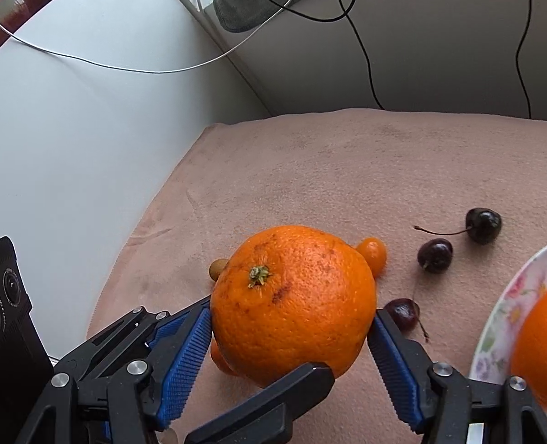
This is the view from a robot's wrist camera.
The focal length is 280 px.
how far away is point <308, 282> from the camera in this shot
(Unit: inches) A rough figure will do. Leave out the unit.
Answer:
4
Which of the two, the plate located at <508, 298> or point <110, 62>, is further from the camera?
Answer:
point <110, 62>
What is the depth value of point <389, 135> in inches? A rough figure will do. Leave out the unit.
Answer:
10
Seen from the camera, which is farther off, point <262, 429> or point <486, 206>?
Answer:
point <486, 206>
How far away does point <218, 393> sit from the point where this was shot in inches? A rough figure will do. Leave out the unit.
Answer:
8
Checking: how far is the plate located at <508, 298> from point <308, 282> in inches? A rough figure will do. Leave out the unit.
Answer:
5
